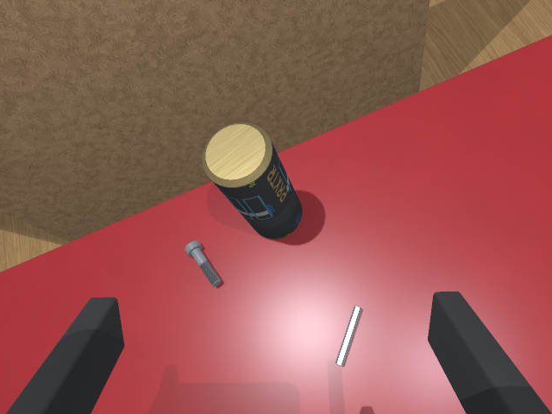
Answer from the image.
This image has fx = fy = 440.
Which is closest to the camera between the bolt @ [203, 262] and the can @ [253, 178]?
the can

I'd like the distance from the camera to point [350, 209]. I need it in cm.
42.3 centimetres

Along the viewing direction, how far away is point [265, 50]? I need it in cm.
76.2 centimetres

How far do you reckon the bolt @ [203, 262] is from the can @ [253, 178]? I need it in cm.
14.7 centimetres

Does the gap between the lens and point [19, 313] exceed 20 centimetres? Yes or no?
yes

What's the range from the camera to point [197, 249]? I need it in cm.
43.2 centimetres

